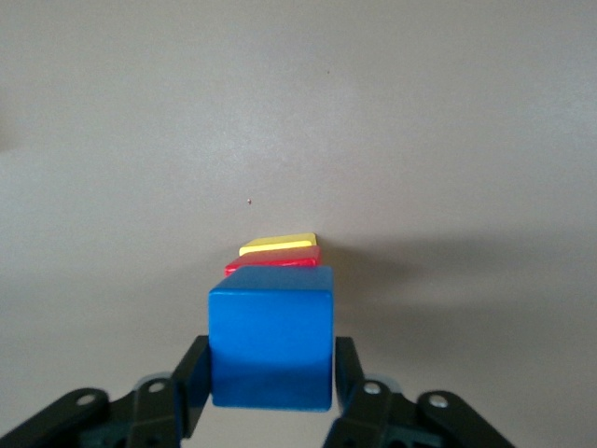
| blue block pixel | (271, 346) |
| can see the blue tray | NO |
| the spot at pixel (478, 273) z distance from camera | 10.9 inches |
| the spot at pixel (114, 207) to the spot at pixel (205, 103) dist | 4.5 inches |
